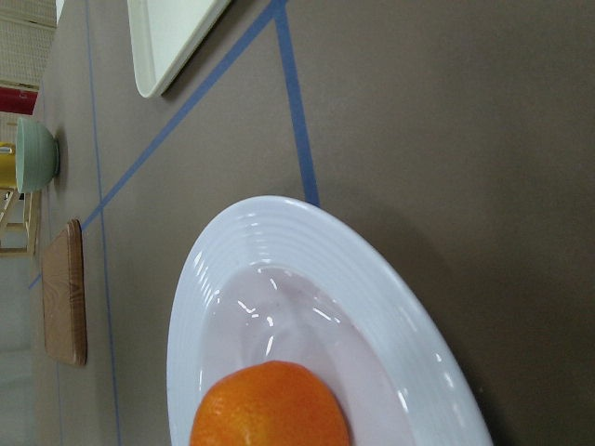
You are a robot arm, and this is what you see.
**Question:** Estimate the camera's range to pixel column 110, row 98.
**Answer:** I'd say 51 cm.

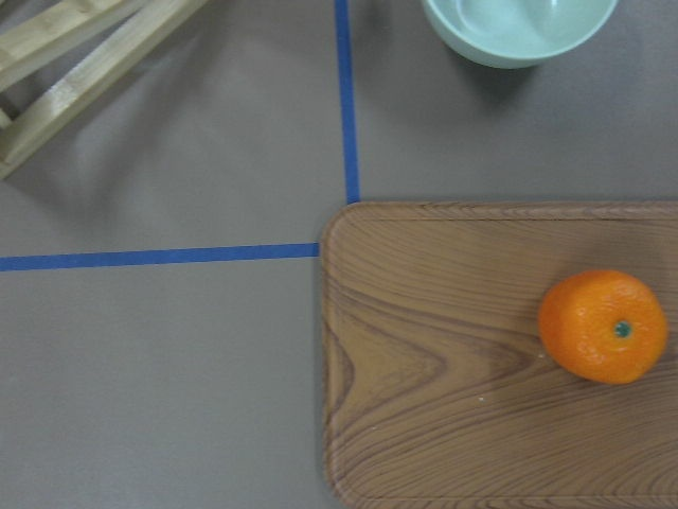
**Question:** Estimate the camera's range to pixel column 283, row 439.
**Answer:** I'd say 35 cm.

